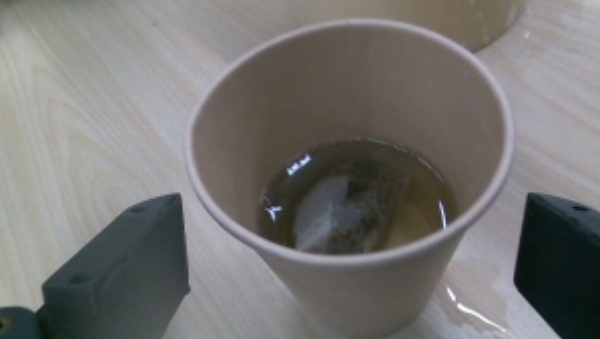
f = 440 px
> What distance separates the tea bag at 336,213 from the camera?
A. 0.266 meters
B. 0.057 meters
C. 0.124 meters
C
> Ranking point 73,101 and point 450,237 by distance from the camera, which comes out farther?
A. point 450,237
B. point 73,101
B
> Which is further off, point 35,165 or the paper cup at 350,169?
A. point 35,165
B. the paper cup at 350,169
A
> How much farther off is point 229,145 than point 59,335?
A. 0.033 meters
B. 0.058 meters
B
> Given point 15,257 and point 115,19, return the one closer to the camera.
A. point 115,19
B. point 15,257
B
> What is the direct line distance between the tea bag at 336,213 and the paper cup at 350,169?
0.025 meters
